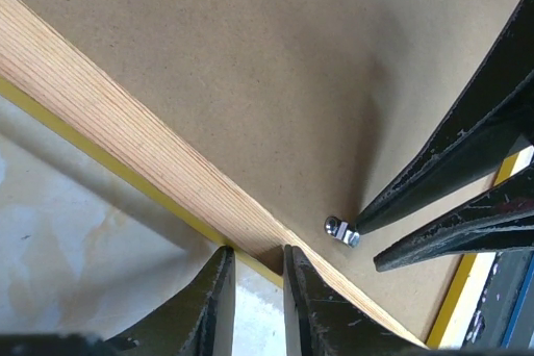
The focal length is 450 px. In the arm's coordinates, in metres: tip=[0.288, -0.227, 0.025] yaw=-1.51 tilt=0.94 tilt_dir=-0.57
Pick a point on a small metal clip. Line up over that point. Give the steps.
Small metal clip: at (337, 229)
Spot straight below the gripper: (258, 257)
Gap right in the picture ≈ 0.042 m
Gap up in the picture ≈ 0.002 m
Picture right, in the arm's axes = (cos(yaw), sin(yaw)) = (cos(-1.51), sin(-1.51)) = (0.061, -0.998)
Picture up, in the arm's axes = (-sin(yaw), cos(yaw)) = (0.998, 0.061)
Move = gap right × picture right + gap up × picture up = 0.042 × (0.061, -0.998) + 0.002 × (0.998, 0.061) = (0.005, -0.042) m
Goal = tip + move = (0.288, -0.227) + (0.005, -0.042) = (0.293, -0.269) m
Distance to move = √(0.005² + (-0.042)²) = 0.042 m
Lined up already (within 0.02 m)? 0.042 ≥ 0.02, so no
